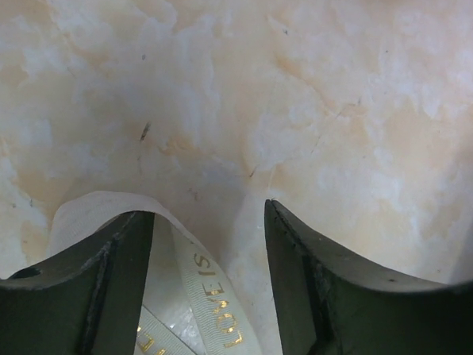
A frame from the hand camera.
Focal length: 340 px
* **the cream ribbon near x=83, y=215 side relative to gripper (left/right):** left
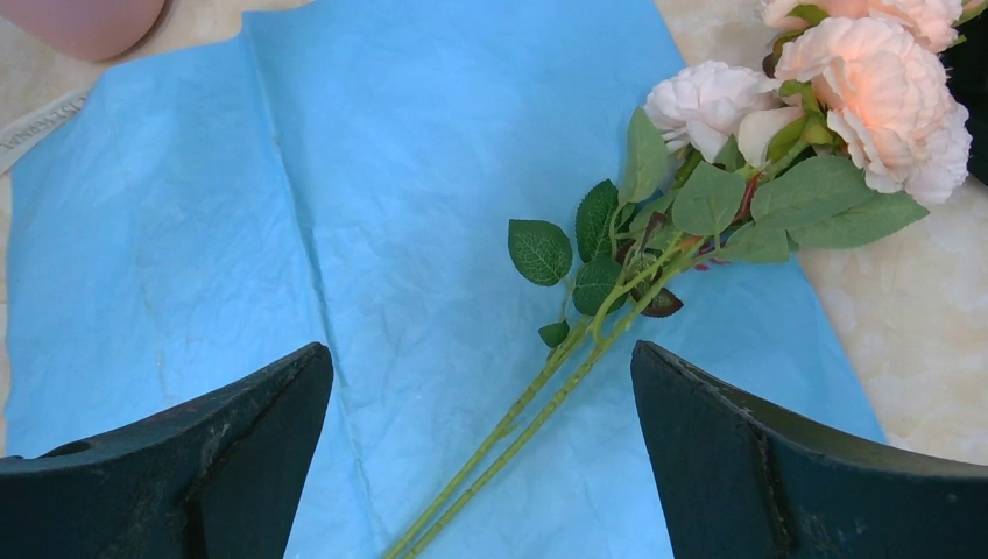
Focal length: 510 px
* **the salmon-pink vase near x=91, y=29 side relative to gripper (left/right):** left
